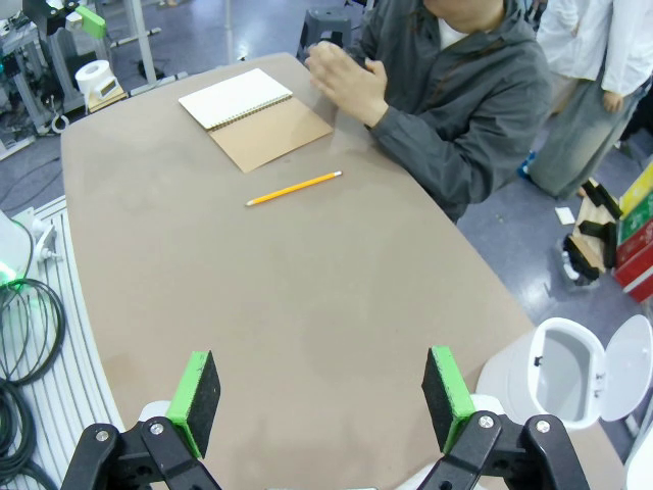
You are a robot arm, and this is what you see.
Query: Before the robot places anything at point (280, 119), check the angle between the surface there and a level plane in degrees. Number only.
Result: 0
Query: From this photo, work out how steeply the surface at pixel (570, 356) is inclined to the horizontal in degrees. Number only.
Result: 85
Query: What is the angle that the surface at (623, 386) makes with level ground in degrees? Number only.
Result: 78
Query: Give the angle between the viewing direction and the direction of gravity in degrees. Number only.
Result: 33
